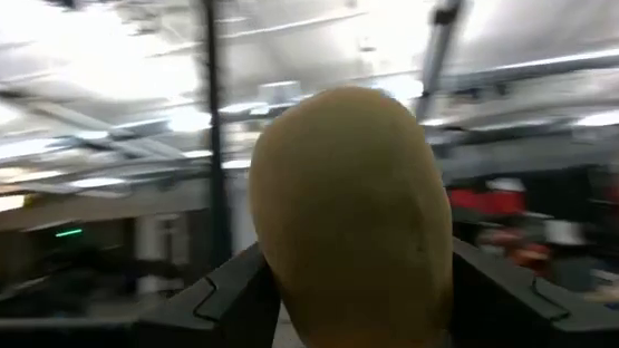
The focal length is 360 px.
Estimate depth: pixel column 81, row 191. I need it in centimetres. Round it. Approx. 497 centimetres.
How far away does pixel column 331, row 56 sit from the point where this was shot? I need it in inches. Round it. Approx. 134 inches.
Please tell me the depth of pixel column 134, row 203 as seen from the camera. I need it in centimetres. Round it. Approx. 491 centimetres.
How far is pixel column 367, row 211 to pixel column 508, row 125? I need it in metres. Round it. Approx. 4.83 metres.
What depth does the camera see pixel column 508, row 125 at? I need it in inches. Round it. Approx. 167 inches.
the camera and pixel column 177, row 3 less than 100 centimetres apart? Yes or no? No.
